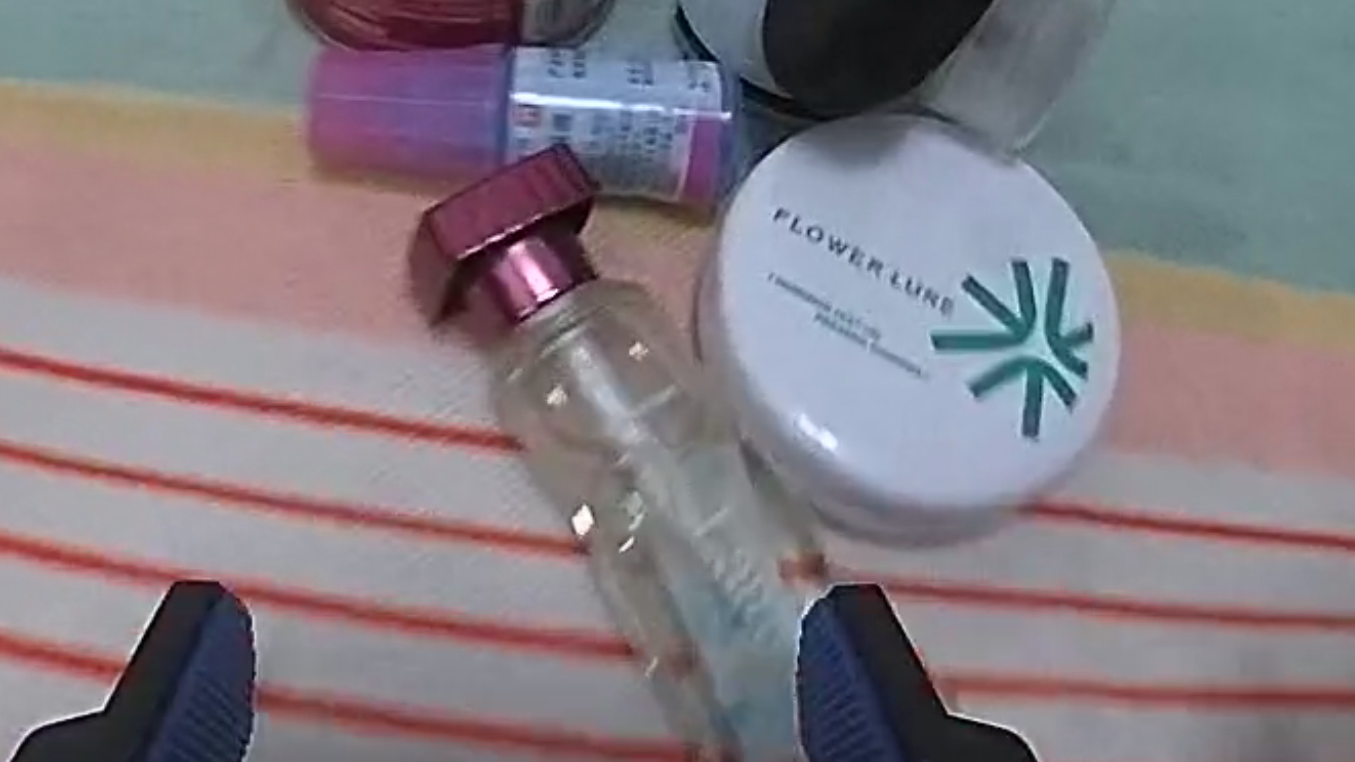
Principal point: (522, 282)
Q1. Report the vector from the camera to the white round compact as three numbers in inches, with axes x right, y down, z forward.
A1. 1.9, 0.2, 5.8

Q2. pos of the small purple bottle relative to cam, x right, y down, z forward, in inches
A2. -0.1, -0.9, 6.2

